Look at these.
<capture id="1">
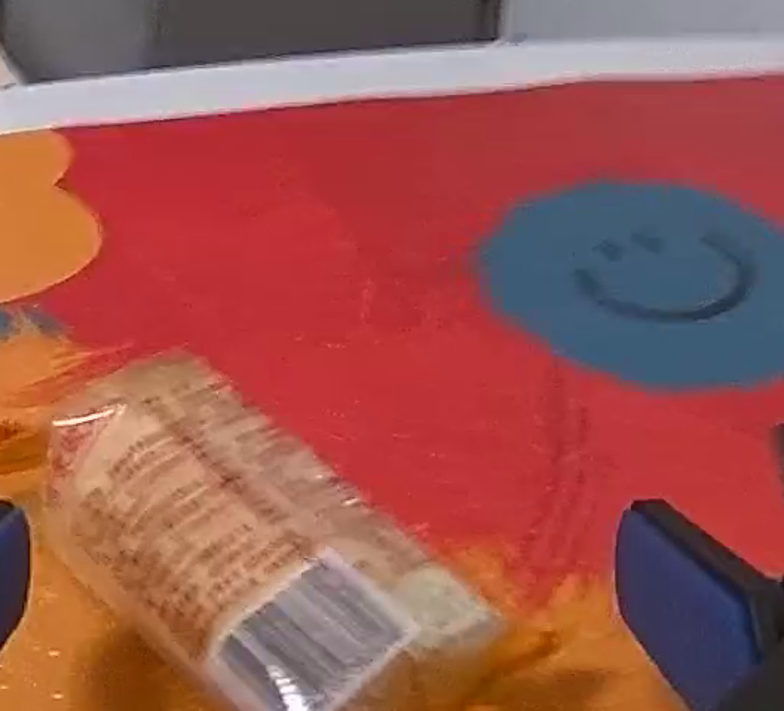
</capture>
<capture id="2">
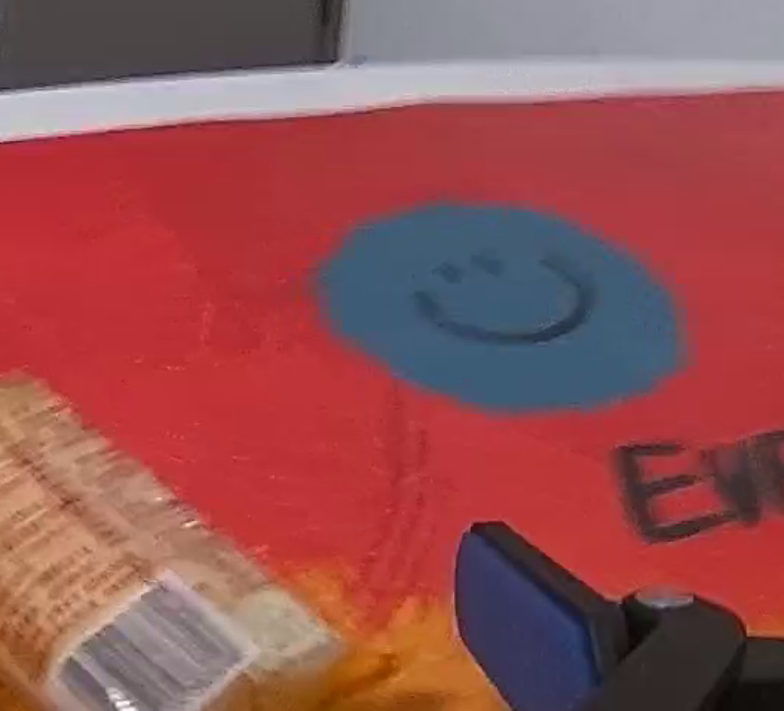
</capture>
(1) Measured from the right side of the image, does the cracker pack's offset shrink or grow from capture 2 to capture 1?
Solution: shrink
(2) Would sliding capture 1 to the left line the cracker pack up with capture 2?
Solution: yes
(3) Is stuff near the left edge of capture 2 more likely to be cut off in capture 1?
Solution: no
